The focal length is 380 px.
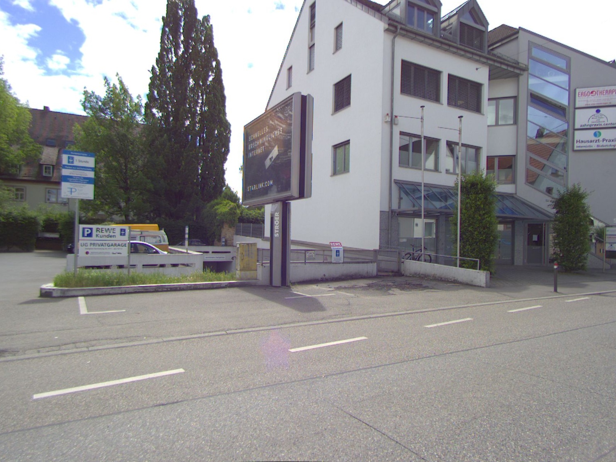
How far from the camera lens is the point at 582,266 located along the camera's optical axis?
19.6 m

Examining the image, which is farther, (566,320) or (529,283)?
(529,283)

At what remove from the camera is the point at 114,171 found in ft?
117

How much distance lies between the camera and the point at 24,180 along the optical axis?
4819 centimetres

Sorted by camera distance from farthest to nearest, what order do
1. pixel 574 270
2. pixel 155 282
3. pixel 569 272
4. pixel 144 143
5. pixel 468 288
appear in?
pixel 144 143, pixel 574 270, pixel 569 272, pixel 468 288, pixel 155 282

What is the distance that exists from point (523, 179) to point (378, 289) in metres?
15.4

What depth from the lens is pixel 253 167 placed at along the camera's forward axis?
12.7 meters

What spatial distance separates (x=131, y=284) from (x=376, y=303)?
6206 millimetres

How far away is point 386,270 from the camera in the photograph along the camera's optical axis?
49.4ft

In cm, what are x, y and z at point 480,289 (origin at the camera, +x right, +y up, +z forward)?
(490, -161, 1111)

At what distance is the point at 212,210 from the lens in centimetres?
3635

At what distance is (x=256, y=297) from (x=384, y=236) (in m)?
9.70

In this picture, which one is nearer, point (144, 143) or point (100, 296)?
point (100, 296)

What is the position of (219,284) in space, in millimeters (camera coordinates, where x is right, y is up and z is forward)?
(-2609, -1499, 10983)

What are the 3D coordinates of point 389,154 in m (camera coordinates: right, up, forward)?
(3.69, 3.36, 17.49)

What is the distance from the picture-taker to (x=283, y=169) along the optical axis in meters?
11.2

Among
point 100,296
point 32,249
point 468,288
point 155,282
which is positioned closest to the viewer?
point 100,296

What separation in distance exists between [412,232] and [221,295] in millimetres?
11906

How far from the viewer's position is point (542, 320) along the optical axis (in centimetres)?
750

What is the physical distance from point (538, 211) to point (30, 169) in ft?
188

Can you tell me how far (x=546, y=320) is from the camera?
7437 mm

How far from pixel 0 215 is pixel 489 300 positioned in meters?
37.6

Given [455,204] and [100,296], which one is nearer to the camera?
[100,296]
